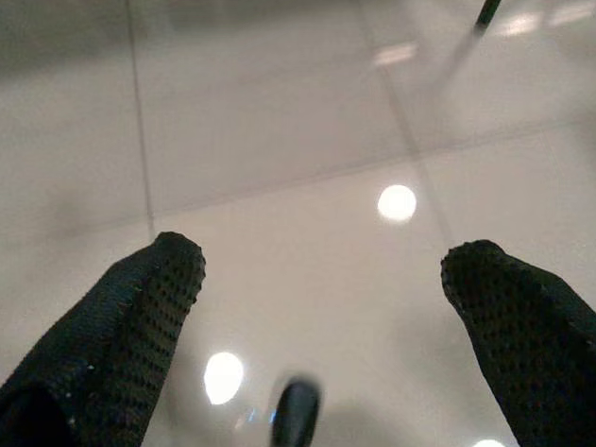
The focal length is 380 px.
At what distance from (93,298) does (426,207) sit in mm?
749

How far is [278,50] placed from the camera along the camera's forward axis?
35.75 inches

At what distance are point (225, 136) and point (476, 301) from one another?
803 mm

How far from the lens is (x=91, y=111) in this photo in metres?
0.881

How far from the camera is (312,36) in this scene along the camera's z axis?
0.914 metres

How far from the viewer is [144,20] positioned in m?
0.957

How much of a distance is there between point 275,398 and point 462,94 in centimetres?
73.6

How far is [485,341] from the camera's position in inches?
3.41

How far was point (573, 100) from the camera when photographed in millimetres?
854

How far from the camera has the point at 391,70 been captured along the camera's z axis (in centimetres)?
87.4

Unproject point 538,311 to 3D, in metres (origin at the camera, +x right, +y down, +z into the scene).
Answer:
(0.044, 0.016, 0.071)

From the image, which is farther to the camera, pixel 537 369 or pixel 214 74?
pixel 214 74

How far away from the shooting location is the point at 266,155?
2.689ft

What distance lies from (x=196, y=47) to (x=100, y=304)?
98.4 cm

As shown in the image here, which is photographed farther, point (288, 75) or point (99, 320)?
point (288, 75)

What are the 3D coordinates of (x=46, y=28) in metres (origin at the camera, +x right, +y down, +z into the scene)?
(-0.639, -0.495, 0.971)

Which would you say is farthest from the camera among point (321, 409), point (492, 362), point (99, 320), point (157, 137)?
point (157, 137)

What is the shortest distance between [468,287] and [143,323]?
0.073 m

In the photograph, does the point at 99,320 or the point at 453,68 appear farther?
the point at 453,68

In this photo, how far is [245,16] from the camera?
94.4 cm

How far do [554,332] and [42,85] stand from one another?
1131mm

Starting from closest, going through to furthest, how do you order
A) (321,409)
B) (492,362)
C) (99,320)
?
(99,320)
(492,362)
(321,409)

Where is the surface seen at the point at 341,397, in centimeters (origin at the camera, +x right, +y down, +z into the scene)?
(7.0, 28.4, 63.0)
